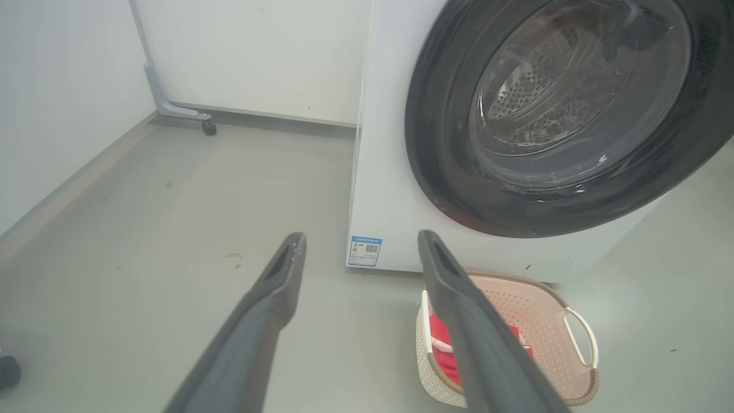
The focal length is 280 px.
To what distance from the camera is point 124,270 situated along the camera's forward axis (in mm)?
644

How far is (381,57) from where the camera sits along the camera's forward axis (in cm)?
34.7

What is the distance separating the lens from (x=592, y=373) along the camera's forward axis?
437mm

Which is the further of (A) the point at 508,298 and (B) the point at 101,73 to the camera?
(B) the point at 101,73

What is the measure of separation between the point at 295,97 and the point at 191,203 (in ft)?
1.774

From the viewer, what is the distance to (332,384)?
1.723 ft

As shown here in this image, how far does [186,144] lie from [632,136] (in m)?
1.260

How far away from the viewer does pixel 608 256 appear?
0.862 m

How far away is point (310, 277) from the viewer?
0.688 meters

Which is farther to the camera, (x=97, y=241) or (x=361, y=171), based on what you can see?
(x=97, y=241)

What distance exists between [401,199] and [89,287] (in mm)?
717

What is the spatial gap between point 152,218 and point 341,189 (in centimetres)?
54.8

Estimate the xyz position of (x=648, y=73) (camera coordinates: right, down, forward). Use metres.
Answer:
(0.383, -0.199, 0.361)

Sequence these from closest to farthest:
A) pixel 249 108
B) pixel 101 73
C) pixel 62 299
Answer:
pixel 62 299 < pixel 101 73 < pixel 249 108

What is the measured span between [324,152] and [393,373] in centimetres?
81.1

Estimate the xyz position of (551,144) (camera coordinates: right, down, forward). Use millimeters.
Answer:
(302, -123, 455)

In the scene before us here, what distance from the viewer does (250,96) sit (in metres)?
1.068

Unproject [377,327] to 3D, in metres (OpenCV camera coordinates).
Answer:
(0.022, 0.235, 0.613)

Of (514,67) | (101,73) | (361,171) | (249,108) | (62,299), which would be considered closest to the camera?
(514,67)

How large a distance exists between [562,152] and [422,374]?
1.465 ft

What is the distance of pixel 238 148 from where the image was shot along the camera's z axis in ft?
3.466

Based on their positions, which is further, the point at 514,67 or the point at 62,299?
the point at 62,299

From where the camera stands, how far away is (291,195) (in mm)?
898
